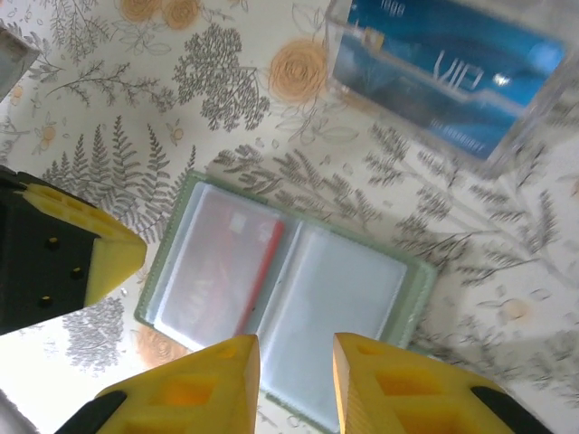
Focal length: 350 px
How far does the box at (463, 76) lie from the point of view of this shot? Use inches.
6.0 inches.
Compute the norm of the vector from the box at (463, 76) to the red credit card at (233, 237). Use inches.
Approximately 5.6 inches.
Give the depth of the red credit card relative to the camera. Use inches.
8.2 inches or so.
